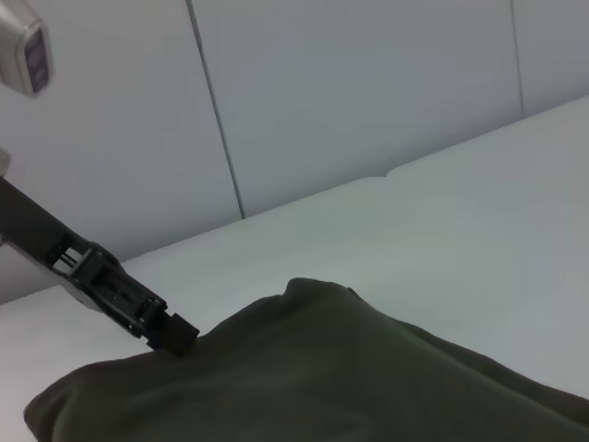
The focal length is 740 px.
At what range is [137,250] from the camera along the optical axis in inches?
29.87

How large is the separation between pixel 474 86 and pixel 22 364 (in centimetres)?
59.1

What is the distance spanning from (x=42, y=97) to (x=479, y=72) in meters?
0.492

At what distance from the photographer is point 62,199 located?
719 millimetres

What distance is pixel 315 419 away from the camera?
0.387 meters

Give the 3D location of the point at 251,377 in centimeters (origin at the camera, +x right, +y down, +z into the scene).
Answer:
(-2.5, 9.4, 44.1)

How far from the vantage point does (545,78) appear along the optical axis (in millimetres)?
917

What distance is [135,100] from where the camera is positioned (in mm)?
724

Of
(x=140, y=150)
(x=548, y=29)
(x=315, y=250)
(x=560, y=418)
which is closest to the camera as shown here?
(x=560, y=418)

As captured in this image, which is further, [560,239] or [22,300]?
[22,300]

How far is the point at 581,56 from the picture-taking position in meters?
0.931

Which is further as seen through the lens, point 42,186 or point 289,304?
point 42,186

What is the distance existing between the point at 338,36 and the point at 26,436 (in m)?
0.518

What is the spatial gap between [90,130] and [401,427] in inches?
18.34

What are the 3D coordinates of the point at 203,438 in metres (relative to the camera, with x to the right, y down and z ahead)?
(-0.048, 0.115, 0.390)

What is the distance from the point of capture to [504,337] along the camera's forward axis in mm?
435

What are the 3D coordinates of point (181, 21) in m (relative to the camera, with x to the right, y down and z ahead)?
(-0.109, -0.193, 0.723)

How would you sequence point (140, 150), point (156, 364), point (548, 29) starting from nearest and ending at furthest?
point (156, 364)
point (140, 150)
point (548, 29)

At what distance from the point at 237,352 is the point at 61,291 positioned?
0.276m

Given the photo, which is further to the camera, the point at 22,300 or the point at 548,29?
the point at 548,29

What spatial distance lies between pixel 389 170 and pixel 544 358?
47.2 centimetres

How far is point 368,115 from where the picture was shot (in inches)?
32.70

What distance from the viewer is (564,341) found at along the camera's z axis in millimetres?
417
